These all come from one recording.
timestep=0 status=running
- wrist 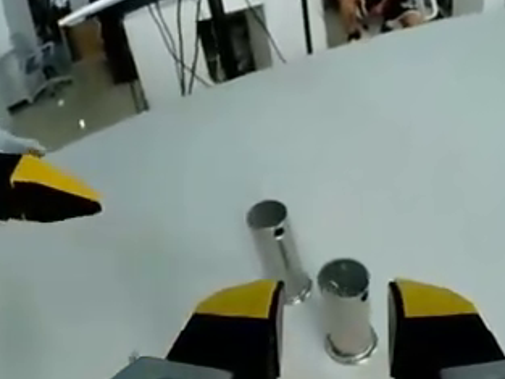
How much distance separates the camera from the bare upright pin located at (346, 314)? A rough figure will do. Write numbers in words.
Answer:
twelve centimetres
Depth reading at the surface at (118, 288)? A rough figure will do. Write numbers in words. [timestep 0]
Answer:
twenty-two centimetres
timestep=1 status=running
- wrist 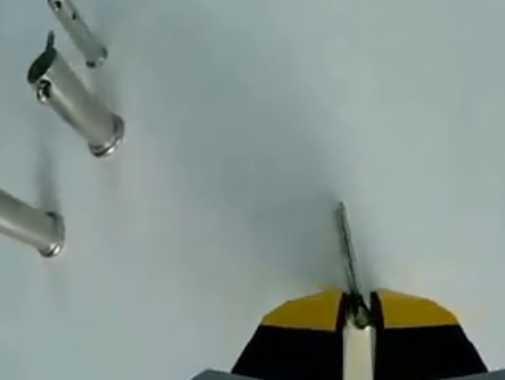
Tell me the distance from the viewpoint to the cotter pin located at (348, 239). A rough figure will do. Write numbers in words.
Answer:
thirteen centimetres
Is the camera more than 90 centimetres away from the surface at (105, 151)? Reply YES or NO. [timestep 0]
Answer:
NO
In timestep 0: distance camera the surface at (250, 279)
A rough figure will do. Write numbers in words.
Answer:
twenty-one centimetres
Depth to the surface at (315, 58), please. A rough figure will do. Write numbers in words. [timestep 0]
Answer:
forty-nine centimetres
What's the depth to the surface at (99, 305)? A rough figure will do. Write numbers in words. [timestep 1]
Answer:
fifteen centimetres
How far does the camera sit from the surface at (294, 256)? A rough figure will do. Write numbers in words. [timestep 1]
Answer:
fourteen centimetres
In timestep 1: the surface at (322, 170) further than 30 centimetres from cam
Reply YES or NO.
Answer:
NO
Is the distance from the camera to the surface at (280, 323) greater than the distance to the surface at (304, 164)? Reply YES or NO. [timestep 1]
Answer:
NO
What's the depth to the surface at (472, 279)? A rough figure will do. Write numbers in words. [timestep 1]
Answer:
eleven centimetres
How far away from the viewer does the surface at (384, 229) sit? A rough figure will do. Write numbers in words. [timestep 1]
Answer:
thirteen centimetres
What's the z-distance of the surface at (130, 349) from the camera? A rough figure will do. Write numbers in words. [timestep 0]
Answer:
eighteen centimetres
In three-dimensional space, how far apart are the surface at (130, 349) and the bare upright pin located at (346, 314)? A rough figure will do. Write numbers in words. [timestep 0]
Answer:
fourteen centimetres
